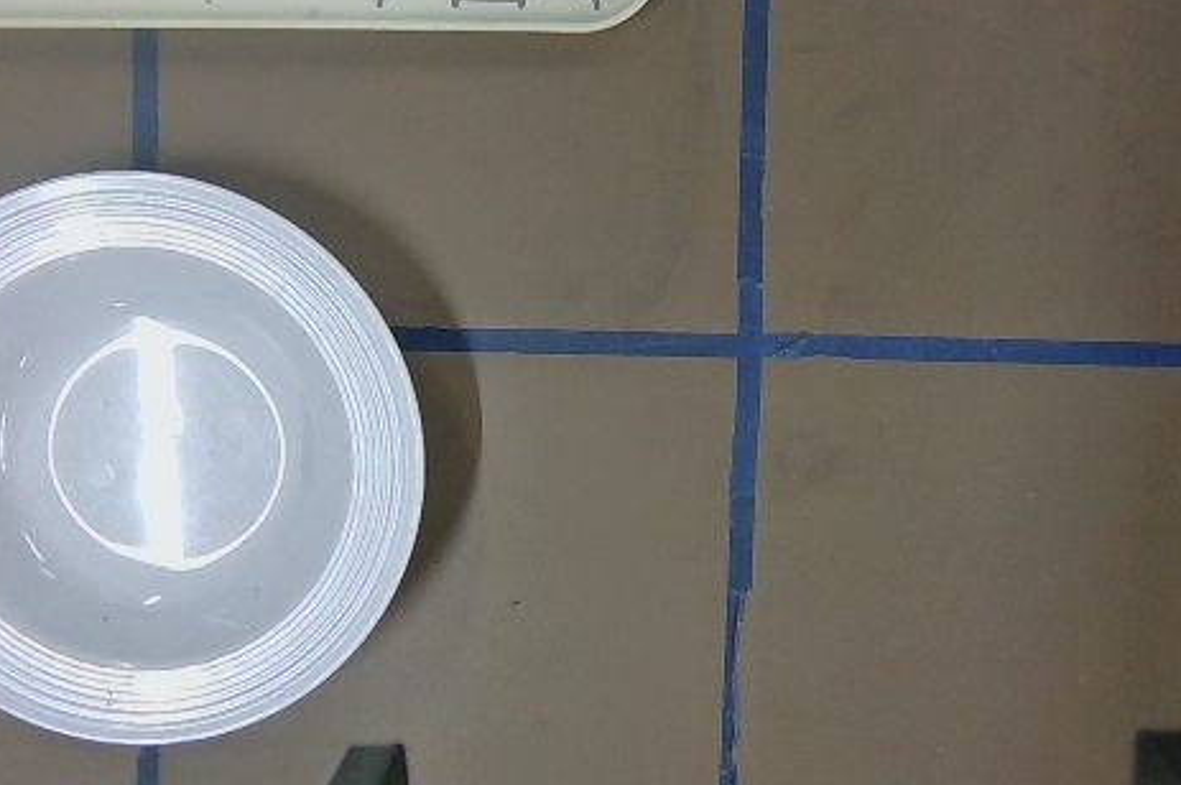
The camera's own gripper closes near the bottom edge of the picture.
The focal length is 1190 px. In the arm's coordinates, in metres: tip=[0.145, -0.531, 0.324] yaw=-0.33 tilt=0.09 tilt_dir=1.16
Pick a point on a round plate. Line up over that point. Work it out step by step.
Round plate: at (141, 424)
Where the gripper would land: (702, 461)
Offset right in the picture ≈ -0.228 m
Offset up in the picture ≈ 0.021 m
Picture right, in the arm's axes = (cos(yaw), sin(yaw)) = (cos(-0.33), sin(-0.33)) = (0.946, -0.324)
Picture up, in the arm's axes = (-sin(yaw), cos(yaw)) = (0.324, 0.946)
Move = offset right × picture right + offset up × picture up = -0.228 × (0.946, -0.324) + 0.021 × (0.324, 0.946) = (-0.209, 0.094) m
New position = tip + move = (0.145, -0.531) + (-0.209, 0.094) = (-0.064, -0.437) m
Length of the move = √((-0.209)² + 0.094²) = 0.229 m
Lined up to begin with (within 0.02 m)? 0.229 ≥ 0.02, so no
